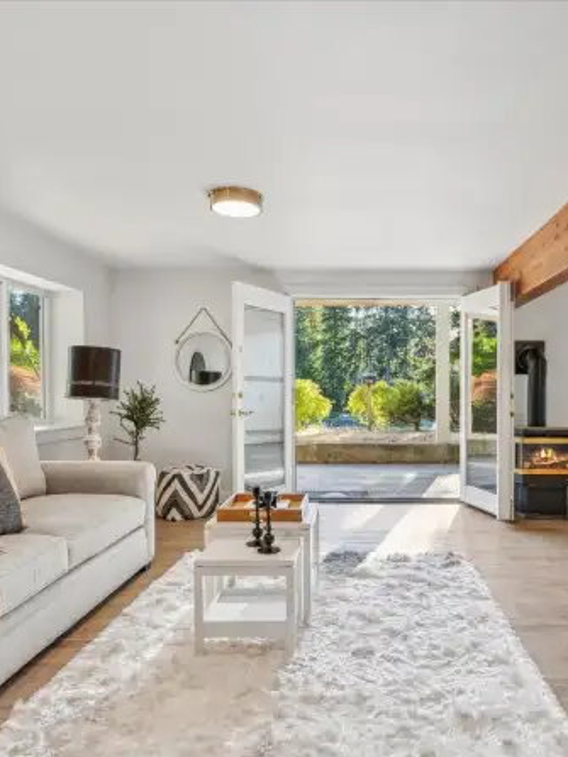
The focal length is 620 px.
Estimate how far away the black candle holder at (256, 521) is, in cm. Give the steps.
Edges: (259, 486), (254, 547)
True size ≈ 26.8 cm
Size in pixels = √((259 - 254)² + (547 - 486)²) = 61 px
Distance from the camera = focal length · true size / size in pixels = 620 · 26.8 / 61 = 272.4 cm
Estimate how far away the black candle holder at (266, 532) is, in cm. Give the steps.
Edges: (268, 490), (268, 554)
True size ≈ 27.0 cm
Size in pixels = 554 - 490 = 64 px
Distance from the camera = focal length · true size / size in pixels = 620 · 27.0 / 64 = 261.6 cm
